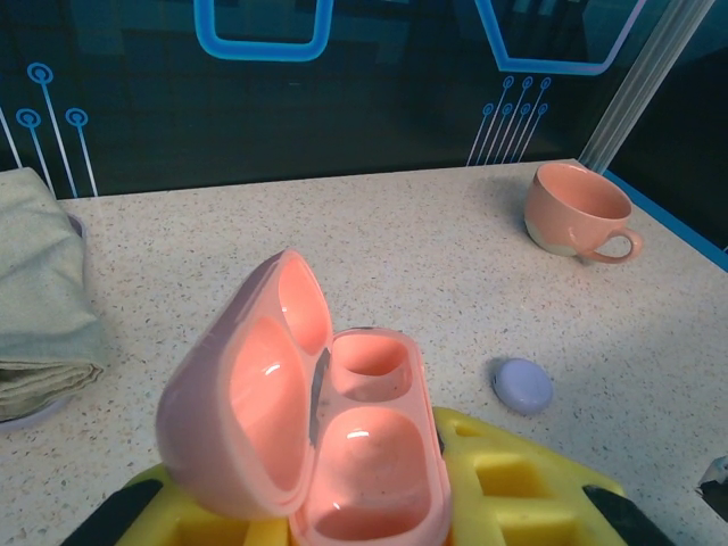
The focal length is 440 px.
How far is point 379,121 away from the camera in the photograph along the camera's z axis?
0.558 meters

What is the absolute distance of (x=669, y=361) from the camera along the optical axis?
44.7 cm

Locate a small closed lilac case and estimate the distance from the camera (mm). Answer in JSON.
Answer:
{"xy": [521, 385], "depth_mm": 365}

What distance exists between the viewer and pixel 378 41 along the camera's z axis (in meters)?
0.487

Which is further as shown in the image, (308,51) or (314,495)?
(308,51)

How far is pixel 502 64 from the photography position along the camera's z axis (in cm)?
58.3

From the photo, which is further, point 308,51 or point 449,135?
point 449,135

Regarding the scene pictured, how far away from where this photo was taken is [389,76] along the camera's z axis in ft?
1.715

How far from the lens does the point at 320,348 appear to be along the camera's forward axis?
0.090 metres

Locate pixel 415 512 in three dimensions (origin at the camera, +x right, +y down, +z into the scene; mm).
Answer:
(7, 34, 62)

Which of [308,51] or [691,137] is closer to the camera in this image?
[308,51]

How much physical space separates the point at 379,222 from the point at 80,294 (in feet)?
1.021

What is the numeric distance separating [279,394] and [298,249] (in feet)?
1.308

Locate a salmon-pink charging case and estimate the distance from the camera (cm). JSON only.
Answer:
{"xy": [364, 456], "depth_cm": 7.2}

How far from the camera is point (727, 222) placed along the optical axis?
25.40 inches

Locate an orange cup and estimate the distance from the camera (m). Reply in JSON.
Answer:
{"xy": [573, 213], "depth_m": 0.480}

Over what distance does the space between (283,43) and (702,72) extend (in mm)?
609

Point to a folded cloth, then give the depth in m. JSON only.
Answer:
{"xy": [34, 289], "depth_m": 0.312}

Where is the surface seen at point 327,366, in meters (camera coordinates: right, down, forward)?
(-0.007, 0.019, 0.089)

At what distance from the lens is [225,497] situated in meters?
0.055

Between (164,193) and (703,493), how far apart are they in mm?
521
